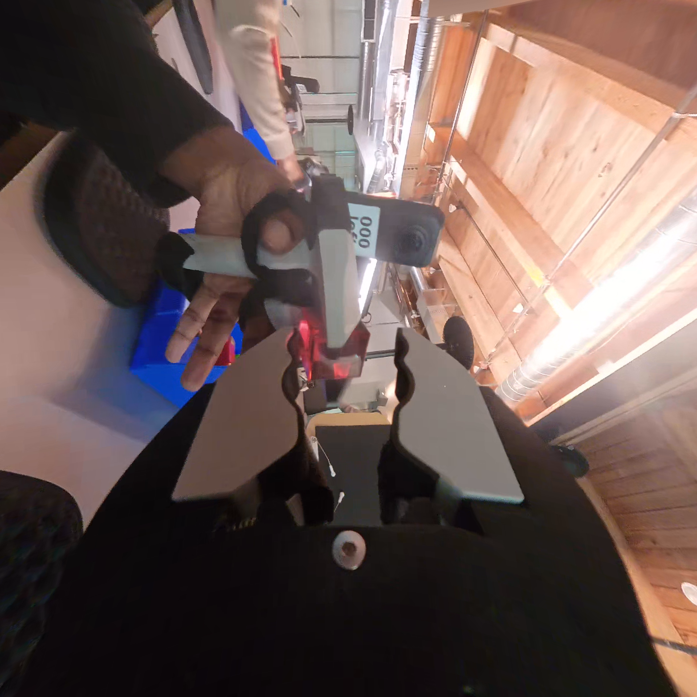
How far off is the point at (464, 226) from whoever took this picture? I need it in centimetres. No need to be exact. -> 466 centimetres
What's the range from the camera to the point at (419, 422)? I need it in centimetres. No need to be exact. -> 8 centimetres
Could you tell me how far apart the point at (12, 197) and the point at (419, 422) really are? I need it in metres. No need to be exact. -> 0.30 metres
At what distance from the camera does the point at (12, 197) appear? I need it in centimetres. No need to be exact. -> 19 centimetres
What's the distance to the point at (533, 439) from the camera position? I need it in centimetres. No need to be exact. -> 8 centimetres
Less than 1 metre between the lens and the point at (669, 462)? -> No
